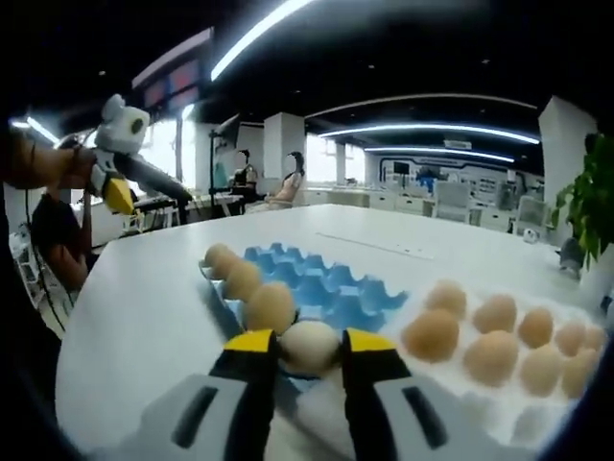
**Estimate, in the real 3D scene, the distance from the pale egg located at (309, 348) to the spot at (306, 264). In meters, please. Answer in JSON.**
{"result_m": 0.16}

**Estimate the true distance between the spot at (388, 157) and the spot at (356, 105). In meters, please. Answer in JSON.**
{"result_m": 2.95}

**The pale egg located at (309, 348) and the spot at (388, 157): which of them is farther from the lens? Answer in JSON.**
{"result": "spot at (388, 157)"}

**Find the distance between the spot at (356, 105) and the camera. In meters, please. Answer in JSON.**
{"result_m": 3.27}

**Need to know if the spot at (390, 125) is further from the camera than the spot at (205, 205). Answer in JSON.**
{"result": true}

